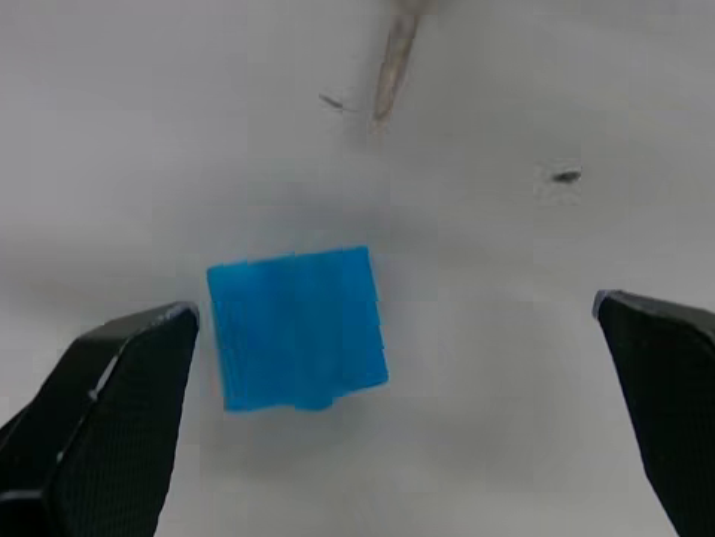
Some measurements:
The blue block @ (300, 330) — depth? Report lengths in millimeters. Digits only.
111
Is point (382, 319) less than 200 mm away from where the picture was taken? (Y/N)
Y.
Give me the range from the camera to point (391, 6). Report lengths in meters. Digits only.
0.13
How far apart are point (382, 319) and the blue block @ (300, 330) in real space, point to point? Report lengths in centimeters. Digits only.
2
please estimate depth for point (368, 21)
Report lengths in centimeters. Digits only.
13
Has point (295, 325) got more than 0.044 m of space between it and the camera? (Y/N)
Y.
